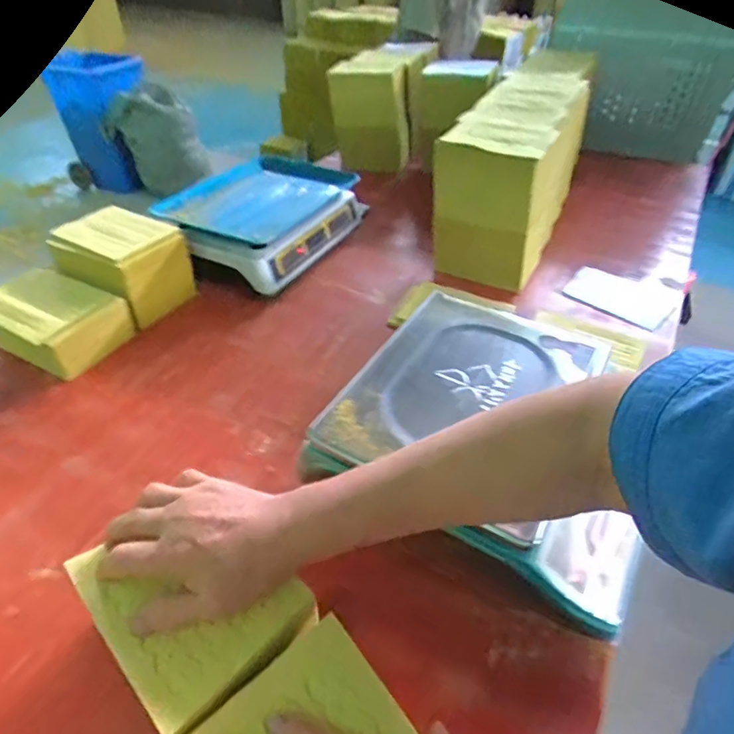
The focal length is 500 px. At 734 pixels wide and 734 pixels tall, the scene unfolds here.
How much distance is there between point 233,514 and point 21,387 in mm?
471

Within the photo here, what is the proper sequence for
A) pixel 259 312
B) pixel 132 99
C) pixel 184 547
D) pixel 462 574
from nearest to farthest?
pixel 184 547, pixel 462 574, pixel 259 312, pixel 132 99

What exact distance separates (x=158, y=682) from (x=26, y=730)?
17.3cm

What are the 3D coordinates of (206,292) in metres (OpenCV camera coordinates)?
(-0.263, -0.122, 0.815)

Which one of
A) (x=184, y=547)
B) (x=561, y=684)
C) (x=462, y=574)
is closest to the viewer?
(x=184, y=547)

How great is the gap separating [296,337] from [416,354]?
0.236 meters

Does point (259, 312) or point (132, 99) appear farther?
point (132, 99)

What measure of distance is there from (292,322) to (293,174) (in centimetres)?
35.1

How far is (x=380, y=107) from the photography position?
1107 millimetres

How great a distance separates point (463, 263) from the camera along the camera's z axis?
87.3 centimetres

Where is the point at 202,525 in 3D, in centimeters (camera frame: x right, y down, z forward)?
(-11.5, 11.1, 34.7)

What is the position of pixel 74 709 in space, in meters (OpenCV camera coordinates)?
(-0.234, 0.274, 0.399)

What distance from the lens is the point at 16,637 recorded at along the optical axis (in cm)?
43.5

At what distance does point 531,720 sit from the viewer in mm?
402

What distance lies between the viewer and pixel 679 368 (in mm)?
283

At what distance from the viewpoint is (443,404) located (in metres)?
0.512

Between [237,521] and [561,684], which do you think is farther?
[561,684]

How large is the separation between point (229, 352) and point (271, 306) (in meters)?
0.119

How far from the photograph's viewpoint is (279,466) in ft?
1.900

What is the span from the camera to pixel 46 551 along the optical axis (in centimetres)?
49.2

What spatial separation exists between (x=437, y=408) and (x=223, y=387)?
0.307 m

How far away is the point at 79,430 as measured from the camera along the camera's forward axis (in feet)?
1.981

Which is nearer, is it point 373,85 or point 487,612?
point 487,612
